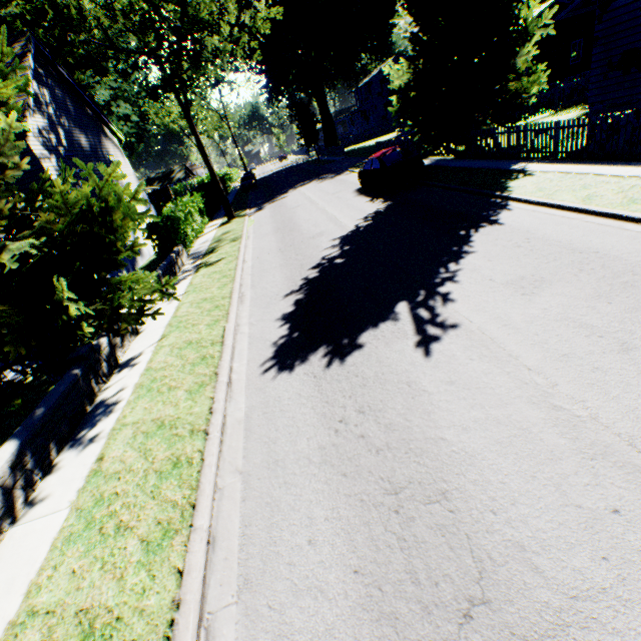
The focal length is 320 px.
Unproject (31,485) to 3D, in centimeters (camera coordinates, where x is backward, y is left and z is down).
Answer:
(-488, 440, 251)

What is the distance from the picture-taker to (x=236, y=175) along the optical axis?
70.9 m

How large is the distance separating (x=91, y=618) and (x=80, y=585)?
469mm

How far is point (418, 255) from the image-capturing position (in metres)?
8.30

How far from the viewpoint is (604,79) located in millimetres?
12430

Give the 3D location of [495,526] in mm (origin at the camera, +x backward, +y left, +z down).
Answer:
(-2869, -1565, 1843)

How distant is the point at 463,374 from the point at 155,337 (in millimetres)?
7709

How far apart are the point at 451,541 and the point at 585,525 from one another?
1.10 m

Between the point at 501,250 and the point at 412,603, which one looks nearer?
the point at 412,603

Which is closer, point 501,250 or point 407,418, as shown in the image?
point 407,418

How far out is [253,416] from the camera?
199 inches

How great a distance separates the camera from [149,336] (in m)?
8.87

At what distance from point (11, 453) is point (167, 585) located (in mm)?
3505

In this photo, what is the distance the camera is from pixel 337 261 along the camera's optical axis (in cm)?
969

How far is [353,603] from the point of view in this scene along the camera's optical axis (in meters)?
2.71

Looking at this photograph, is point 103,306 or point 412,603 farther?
point 103,306

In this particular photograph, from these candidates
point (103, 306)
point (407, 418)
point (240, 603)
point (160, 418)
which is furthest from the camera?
point (103, 306)

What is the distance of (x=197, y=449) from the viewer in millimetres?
4637

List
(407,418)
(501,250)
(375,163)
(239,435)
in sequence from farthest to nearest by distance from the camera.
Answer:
(375,163) > (501,250) > (239,435) > (407,418)

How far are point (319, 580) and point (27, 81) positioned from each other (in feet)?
31.2

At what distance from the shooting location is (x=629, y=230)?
6.36 meters

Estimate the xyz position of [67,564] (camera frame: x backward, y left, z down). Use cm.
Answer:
(-370, 292, 281)

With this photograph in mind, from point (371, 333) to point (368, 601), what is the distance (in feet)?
13.0
